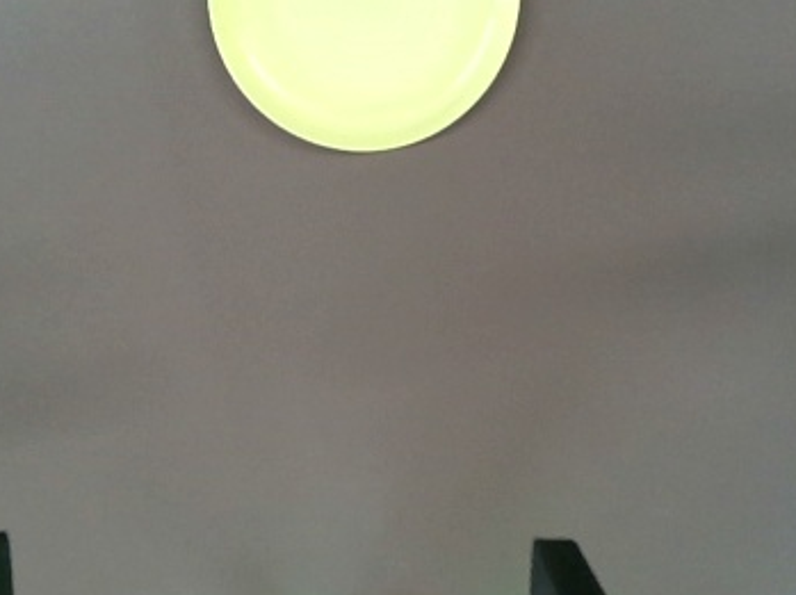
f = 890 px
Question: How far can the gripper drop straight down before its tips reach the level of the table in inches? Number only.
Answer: 16.6

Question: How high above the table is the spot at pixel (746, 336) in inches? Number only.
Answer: 0.0

